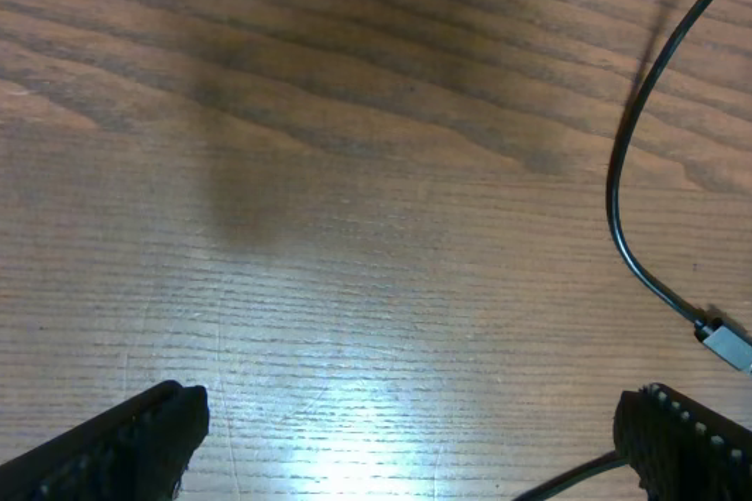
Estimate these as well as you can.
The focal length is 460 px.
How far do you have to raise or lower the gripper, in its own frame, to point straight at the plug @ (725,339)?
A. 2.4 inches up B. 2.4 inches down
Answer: B
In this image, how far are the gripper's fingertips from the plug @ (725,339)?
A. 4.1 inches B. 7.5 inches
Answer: B
